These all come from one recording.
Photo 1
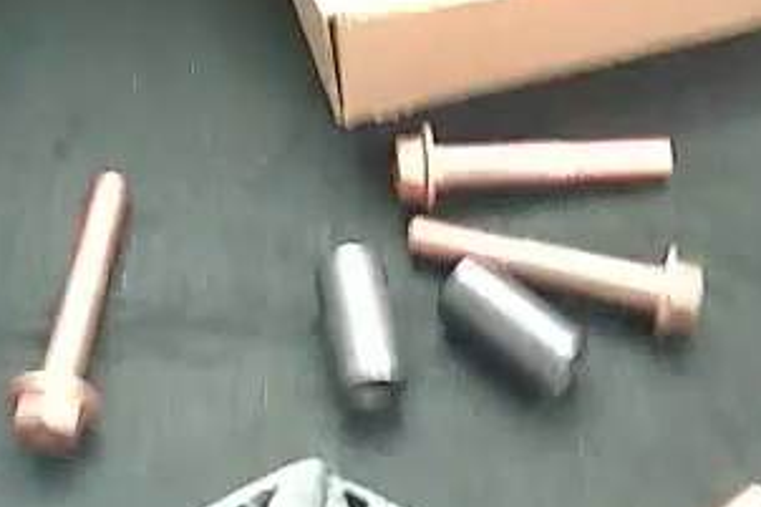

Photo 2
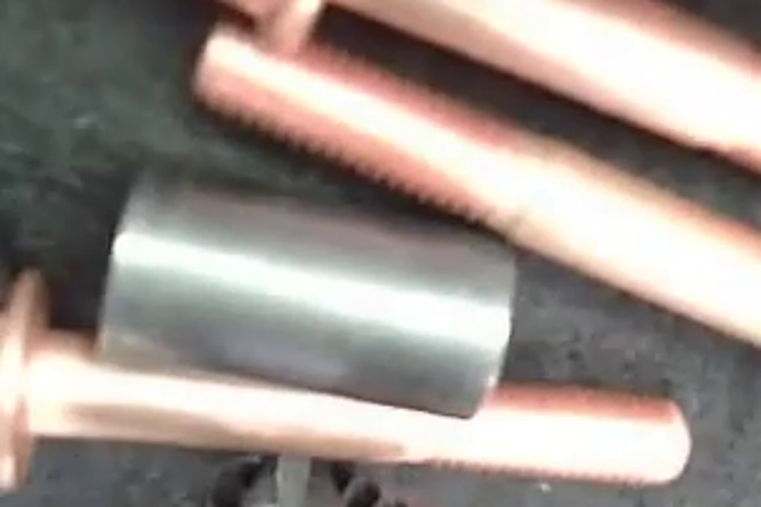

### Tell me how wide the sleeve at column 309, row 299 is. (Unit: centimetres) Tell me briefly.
Width-wise, the sleeve at column 309, row 299 comes in at 1.8 cm.

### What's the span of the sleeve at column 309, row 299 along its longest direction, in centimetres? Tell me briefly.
Tip to tip, the sleeve at column 309, row 299 measures about 3.9 cm.

